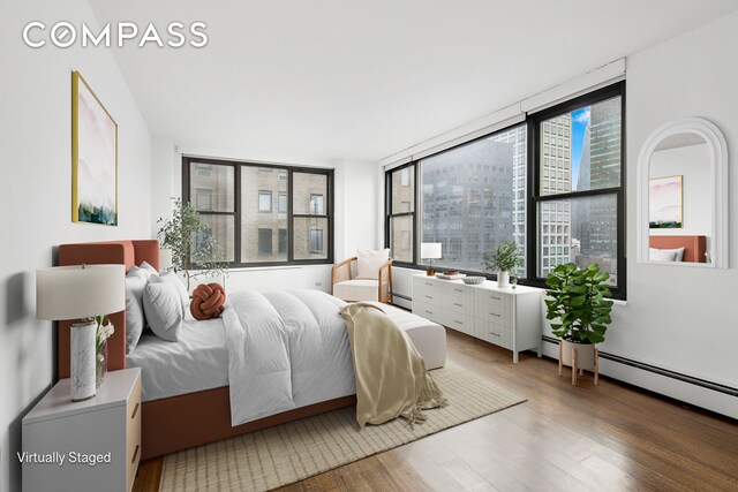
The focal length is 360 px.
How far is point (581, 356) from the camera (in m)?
2.986
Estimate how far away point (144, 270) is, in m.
2.564
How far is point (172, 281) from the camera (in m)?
2.941
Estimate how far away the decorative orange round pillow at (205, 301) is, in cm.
267.0
